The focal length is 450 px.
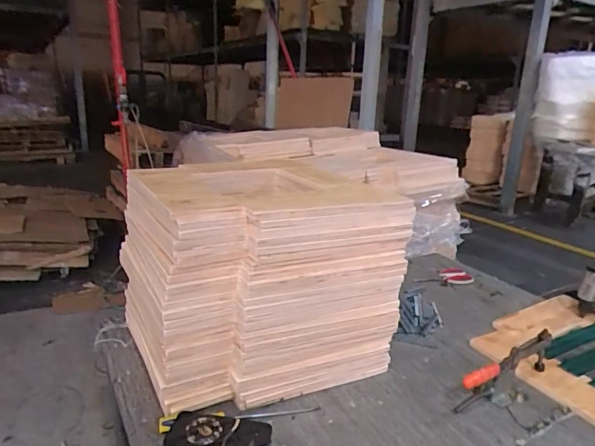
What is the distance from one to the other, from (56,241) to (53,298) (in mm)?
321

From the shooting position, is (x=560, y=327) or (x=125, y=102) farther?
(x=125, y=102)

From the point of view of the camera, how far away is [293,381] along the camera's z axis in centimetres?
87.6

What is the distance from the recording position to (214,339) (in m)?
0.80

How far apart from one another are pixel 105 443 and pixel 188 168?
0.95m

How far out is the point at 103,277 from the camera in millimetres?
2555

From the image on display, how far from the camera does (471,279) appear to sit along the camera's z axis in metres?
1.46

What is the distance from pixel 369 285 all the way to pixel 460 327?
0.44 metres

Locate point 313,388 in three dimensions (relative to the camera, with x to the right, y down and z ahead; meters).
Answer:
(0.033, 0.337, 0.907)

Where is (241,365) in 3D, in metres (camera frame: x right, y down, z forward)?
(-0.101, 0.259, 0.806)

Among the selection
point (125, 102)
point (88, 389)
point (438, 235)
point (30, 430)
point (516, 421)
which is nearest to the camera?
point (516, 421)

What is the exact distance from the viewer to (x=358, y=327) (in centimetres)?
89.1

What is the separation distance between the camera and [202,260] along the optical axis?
2.459 feet

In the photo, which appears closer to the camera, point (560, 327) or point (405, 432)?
point (405, 432)

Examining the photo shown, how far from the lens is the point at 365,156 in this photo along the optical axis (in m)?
2.21

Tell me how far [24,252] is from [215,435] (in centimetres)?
215.2

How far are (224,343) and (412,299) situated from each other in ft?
2.15

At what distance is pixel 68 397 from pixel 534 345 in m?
1.56

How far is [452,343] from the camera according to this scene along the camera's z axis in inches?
43.60

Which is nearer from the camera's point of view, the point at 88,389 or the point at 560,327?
the point at 560,327

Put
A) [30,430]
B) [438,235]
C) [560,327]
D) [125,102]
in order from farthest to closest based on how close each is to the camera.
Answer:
[125,102], [438,235], [30,430], [560,327]

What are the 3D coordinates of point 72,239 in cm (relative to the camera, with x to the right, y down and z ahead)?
(-126.4, 9.2, 250.1)

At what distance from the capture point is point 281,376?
85.8cm
